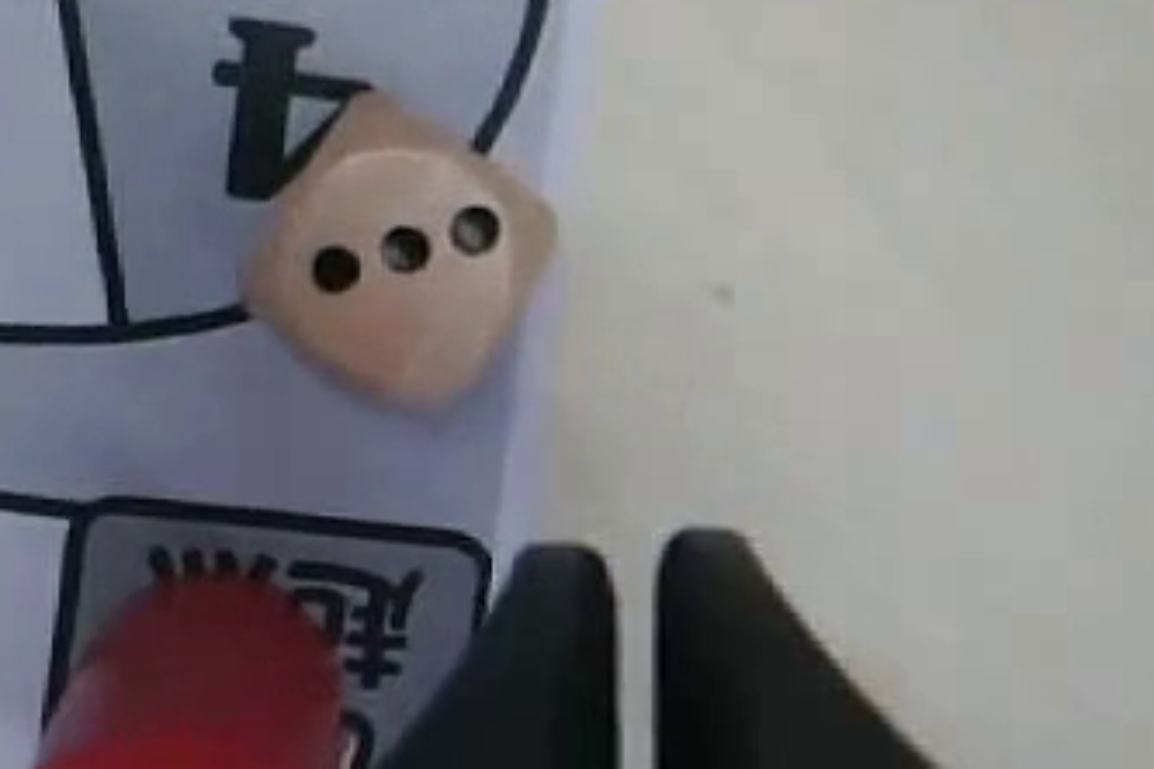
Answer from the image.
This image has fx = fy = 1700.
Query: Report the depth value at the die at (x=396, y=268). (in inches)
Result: about 7.6 inches
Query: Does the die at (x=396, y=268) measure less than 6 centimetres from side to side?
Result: yes
